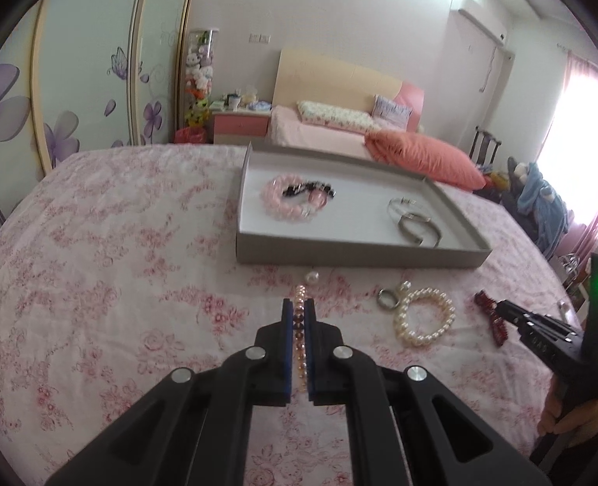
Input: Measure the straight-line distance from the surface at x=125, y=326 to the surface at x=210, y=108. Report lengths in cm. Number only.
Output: 195
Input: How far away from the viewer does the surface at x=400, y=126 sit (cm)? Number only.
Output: 193
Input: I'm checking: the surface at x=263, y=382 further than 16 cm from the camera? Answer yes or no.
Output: no
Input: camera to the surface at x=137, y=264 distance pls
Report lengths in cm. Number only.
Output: 18
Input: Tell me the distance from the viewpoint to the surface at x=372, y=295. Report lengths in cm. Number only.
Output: 21
